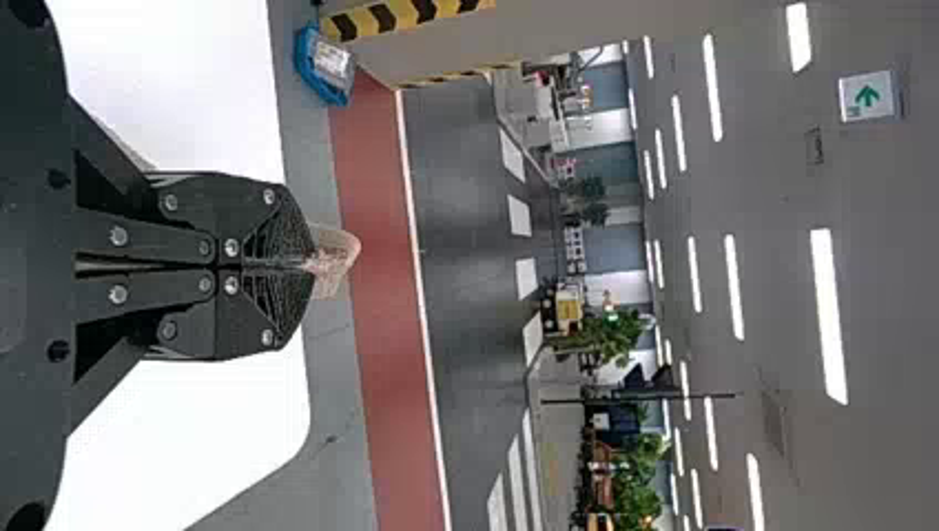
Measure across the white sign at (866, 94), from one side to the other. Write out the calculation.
True size ≈ 22.4 cm
Edge pixels: (864, 73), (870, 117)
Apparent size = √((870 − 864)² + (117 − 73)²) = 44 px
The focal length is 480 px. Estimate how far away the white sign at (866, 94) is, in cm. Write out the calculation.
Depth = focal length × true size / apparent size = 480 × 22.4 / 44 = 244.4 cm
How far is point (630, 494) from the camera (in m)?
9.738
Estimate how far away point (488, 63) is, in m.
2.635
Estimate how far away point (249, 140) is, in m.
0.452
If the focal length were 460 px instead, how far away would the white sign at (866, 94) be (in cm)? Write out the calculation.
Depth = focal length × true size / apparent size = 460 × 22.4 / 44 = 234.2 cm
